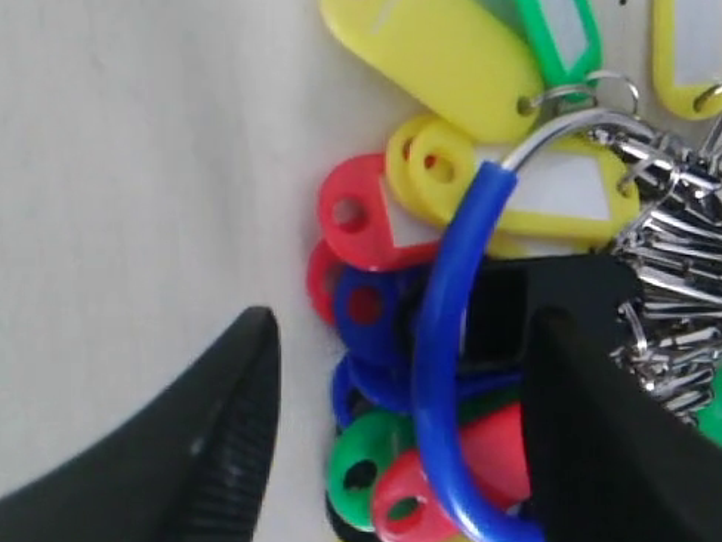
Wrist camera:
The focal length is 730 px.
What move in the gripper's own frame would carry the fingertips to the yellow tag at (x=400, y=15)? Answer in a sentence. Answer: It needs 0.1 centimetres left, 5.3 centimetres up and 2.5 centimetres forward.
